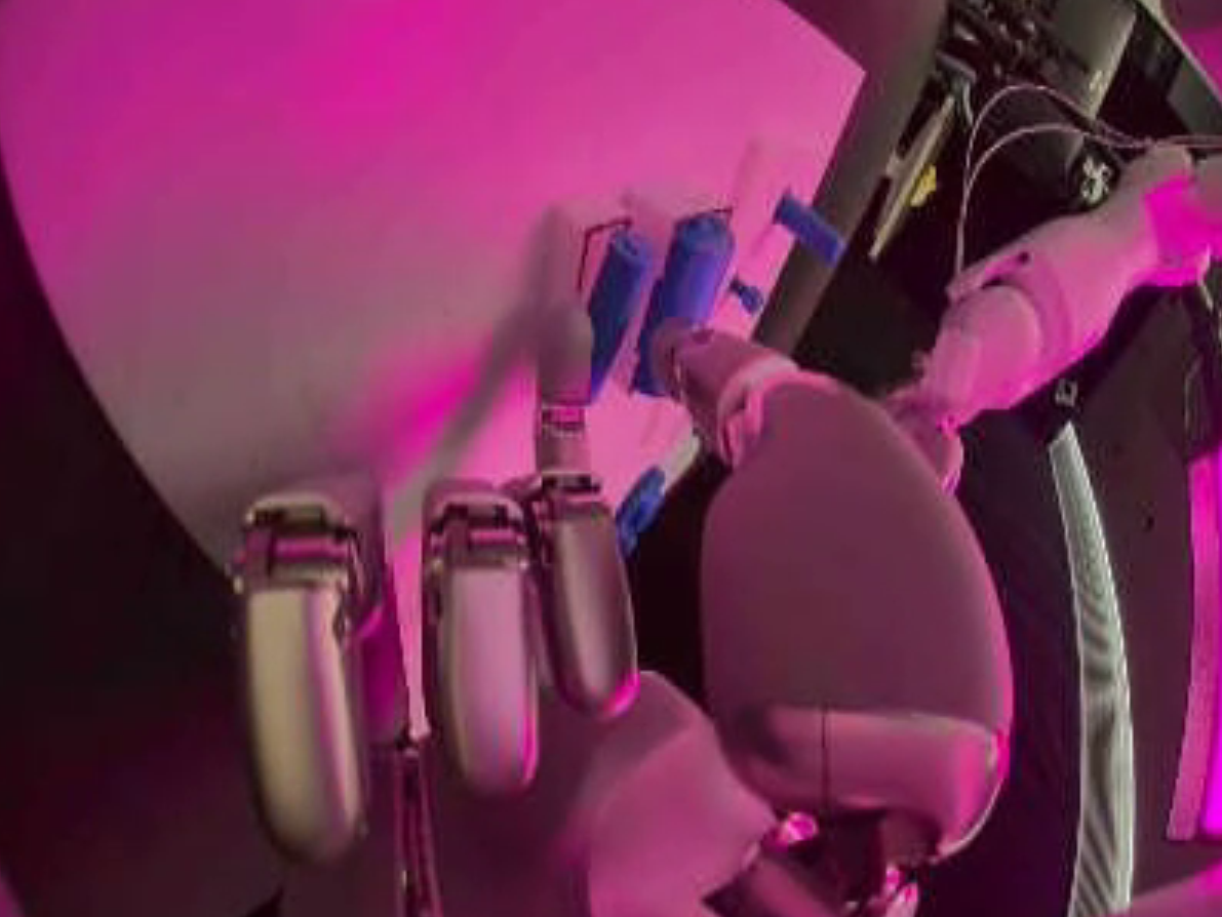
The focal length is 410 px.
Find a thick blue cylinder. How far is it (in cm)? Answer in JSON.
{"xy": [700, 256], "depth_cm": 12.8}
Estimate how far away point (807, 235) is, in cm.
21.6
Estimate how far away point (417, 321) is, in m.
0.095
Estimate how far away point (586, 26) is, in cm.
8.2
